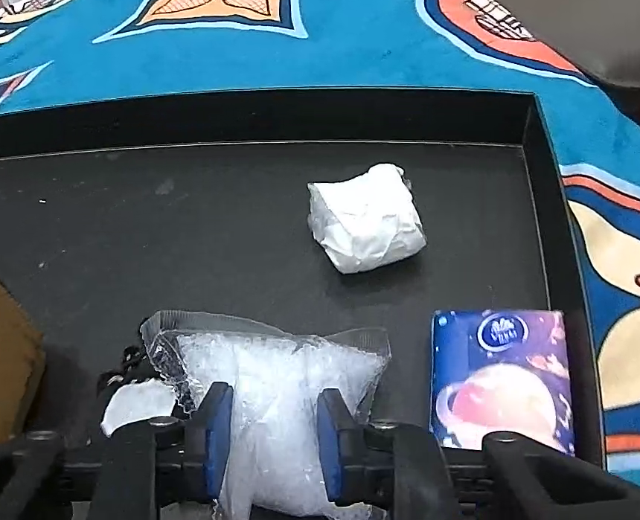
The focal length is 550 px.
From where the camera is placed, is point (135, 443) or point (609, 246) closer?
point (135, 443)

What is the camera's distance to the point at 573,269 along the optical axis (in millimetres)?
201

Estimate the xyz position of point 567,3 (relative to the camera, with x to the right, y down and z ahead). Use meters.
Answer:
(0.251, -0.254, 0.474)

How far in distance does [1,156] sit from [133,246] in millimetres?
144

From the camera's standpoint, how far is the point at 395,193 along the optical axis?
9.02 inches

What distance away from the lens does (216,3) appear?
1.433 feet

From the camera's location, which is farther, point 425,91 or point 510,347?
point 425,91

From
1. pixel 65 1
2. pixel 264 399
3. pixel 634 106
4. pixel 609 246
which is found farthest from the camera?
pixel 65 1

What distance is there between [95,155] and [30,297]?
101mm

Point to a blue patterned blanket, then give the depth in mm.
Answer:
(335, 18), 397 mm

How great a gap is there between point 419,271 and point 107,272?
14.7cm

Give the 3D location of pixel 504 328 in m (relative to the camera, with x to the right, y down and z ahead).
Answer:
(0.069, 0.025, 0.197)

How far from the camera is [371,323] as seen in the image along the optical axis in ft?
0.747

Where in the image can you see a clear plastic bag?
(284,368)

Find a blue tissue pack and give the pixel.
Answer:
[502,379]

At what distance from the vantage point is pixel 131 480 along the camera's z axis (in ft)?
0.241

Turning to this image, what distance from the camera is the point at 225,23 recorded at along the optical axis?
1.359 ft

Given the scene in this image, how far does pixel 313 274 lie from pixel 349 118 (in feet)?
0.294

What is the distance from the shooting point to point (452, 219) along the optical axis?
25.6 cm

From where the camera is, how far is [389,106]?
27.4 centimetres
